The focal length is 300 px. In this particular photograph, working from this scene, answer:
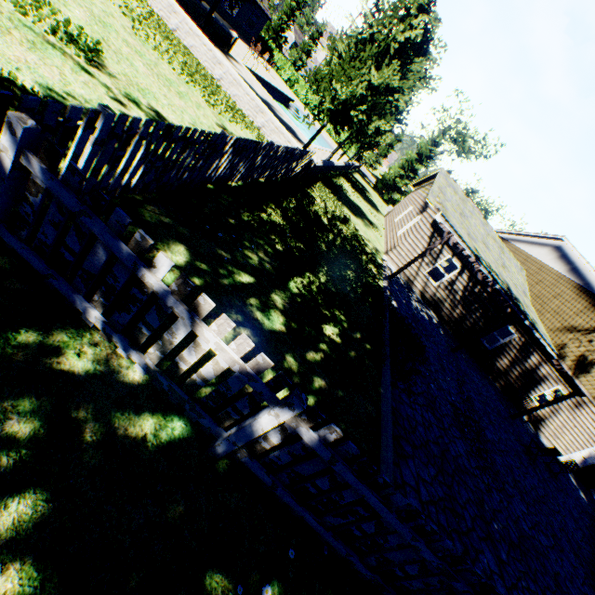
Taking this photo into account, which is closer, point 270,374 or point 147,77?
point 270,374

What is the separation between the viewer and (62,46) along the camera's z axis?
220 inches

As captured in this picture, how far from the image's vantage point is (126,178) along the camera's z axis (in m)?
4.00

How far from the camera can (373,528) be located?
2945 mm

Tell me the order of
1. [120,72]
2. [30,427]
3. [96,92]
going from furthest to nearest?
[120,72]
[96,92]
[30,427]

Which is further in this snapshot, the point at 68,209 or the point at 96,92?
the point at 96,92

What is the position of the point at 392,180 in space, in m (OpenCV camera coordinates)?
(12.37, -15.15, 38.62)

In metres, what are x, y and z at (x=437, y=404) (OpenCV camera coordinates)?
(4.03, 3.09, 8.57)

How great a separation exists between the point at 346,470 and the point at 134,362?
2.30 metres

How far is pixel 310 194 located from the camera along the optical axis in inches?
487

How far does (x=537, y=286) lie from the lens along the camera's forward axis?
21.1 meters

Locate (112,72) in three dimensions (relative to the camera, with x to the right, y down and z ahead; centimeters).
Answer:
(-398, -484, 639)

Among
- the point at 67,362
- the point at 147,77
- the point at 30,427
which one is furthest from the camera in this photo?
the point at 147,77

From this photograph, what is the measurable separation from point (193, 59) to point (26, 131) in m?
13.0

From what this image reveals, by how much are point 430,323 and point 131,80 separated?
14457mm

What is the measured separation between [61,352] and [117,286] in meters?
0.78

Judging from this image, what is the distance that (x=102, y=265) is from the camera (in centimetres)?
252

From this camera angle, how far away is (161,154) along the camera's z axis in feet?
13.6

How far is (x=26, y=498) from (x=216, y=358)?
148 centimetres

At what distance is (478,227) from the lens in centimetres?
2098

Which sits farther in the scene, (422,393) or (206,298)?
(422,393)

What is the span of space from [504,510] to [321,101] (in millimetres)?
15416

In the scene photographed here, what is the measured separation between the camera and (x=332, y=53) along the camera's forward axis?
12.4m
